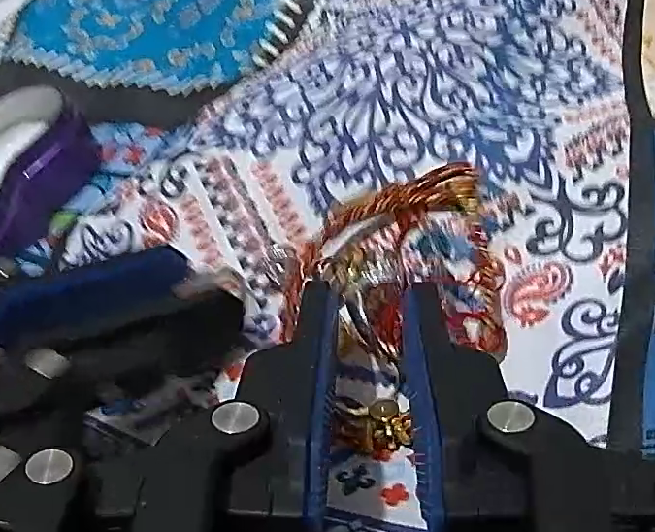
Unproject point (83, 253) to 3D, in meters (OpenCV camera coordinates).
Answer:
(-0.078, -0.002, 0.182)

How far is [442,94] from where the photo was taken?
0.559ft

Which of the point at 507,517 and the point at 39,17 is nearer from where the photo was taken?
the point at 507,517

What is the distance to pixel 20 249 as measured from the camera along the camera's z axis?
0.22m

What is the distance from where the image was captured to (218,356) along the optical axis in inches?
5.28

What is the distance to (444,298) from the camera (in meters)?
0.14

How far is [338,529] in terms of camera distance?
10.2 centimetres

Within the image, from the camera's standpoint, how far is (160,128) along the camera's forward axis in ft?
0.85

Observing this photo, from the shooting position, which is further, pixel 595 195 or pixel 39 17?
pixel 39 17

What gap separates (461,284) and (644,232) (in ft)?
0.15

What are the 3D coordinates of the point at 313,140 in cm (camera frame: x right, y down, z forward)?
(-0.4, -3.7, 17.2)

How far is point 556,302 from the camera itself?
0.423 feet

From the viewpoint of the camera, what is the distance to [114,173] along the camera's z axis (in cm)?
25.1

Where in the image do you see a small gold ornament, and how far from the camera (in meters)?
(380, 423), 0.120 meters

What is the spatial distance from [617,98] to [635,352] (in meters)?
0.09

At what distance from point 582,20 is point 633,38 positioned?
0.068ft

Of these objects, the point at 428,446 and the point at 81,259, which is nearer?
the point at 428,446

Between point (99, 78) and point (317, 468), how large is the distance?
0.945 ft
